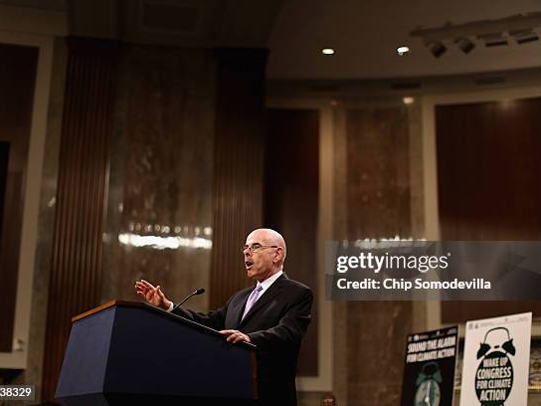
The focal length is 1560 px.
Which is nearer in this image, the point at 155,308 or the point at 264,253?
the point at 155,308

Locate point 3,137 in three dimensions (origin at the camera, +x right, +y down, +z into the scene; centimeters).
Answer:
(-249, -61, 1454)

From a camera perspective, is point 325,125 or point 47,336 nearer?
point 47,336

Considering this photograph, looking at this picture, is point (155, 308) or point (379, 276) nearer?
point (155, 308)

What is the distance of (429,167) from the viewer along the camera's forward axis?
17275mm

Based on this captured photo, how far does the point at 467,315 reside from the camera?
16.3m

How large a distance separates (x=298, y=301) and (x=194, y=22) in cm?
804

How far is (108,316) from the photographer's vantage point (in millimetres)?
5673

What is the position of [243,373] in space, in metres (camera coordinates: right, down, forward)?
(-0.11, 0.67, 6.11)

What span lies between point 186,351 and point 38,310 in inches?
325

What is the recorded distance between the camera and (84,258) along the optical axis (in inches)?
555

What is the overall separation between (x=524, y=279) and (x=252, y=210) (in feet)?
10.8

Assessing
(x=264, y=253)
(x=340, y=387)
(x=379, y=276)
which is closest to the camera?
(x=264, y=253)

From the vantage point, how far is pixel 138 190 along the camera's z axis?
14.7 m

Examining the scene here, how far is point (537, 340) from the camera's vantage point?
15616 mm

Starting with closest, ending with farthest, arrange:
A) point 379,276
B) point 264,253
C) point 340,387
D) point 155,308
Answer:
point 155,308 → point 264,253 → point 379,276 → point 340,387

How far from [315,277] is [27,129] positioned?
155 inches

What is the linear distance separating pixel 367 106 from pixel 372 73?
21.4 inches

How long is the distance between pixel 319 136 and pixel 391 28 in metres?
2.31

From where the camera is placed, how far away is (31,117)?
14734 mm

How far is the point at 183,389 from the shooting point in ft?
19.0

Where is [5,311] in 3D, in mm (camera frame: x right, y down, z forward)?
(-2354, 967, 13866)

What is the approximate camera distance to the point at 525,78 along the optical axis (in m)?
16.9
